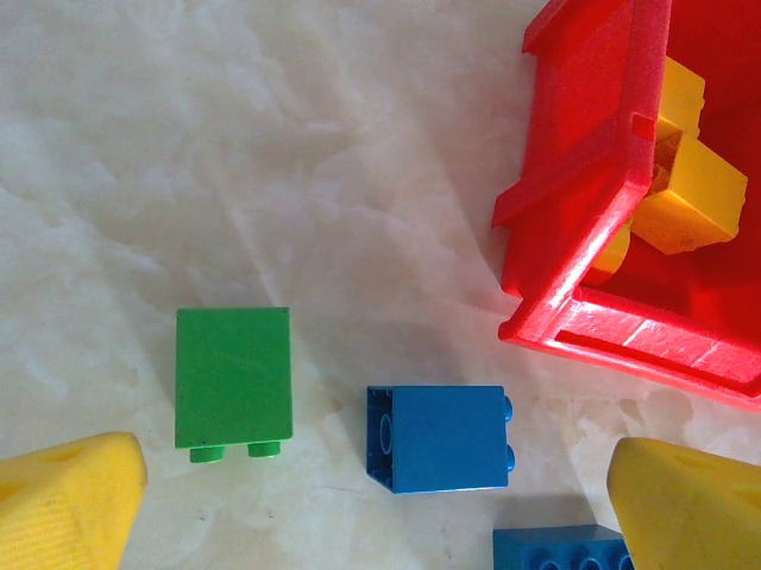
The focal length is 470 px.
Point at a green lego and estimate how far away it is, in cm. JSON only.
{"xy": [232, 377], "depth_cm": 13.1}
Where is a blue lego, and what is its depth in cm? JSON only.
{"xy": [439, 437], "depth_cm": 14.3}
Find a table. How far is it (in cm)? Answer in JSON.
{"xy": [238, 143], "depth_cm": 17.7}
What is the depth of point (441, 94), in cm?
20.6
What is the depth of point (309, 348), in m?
0.170
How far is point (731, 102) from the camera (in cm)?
23.4
